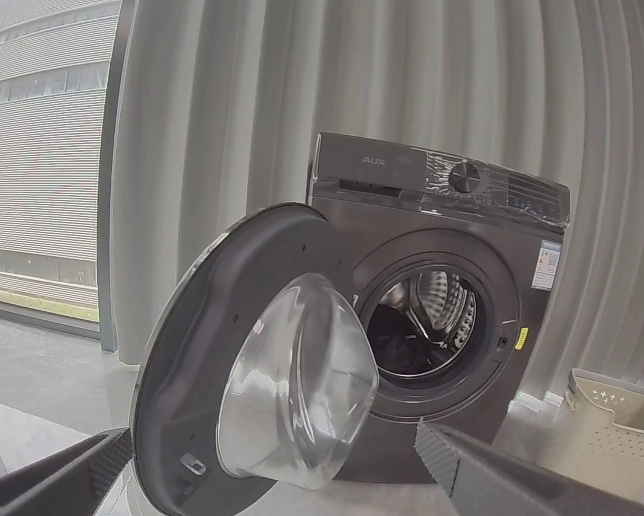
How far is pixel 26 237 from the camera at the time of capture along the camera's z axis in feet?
3.662

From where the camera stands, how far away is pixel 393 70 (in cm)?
95.7

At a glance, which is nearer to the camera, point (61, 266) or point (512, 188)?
point (512, 188)

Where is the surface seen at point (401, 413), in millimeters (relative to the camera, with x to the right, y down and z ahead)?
(201, 365, 687)

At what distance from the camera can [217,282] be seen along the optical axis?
9.93 inches

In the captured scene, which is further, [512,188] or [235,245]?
[512,188]

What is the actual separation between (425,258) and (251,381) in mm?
457

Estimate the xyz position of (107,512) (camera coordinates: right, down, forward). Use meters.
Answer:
(-0.457, 0.575, 0.447)

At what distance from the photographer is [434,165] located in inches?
23.06

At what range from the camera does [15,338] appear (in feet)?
3.102

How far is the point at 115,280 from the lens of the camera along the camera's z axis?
0.934 meters

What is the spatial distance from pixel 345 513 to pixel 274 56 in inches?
51.41

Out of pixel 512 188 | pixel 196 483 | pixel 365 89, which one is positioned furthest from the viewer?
pixel 365 89

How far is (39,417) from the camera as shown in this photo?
0.621 m

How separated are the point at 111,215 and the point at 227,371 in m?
0.930

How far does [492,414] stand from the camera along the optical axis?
702 millimetres

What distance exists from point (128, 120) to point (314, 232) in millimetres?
884
